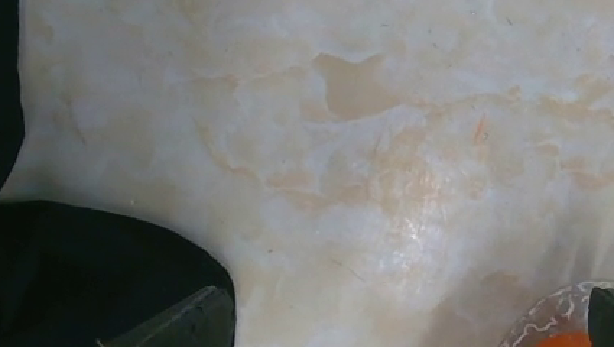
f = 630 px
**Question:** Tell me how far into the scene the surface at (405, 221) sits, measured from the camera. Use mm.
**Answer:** 295 millimeters

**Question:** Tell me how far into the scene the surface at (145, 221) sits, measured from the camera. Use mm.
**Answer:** 262 millimeters

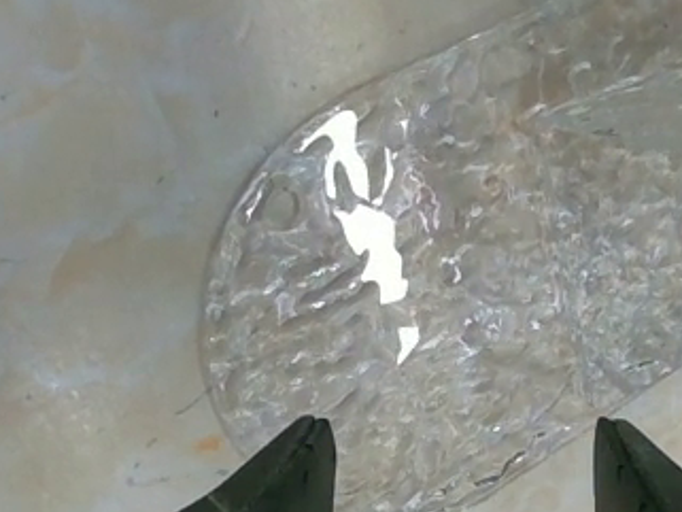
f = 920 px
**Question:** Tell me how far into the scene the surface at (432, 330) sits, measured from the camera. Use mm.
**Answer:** 236 millimeters

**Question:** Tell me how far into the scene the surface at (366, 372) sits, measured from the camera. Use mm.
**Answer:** 231 millimeters

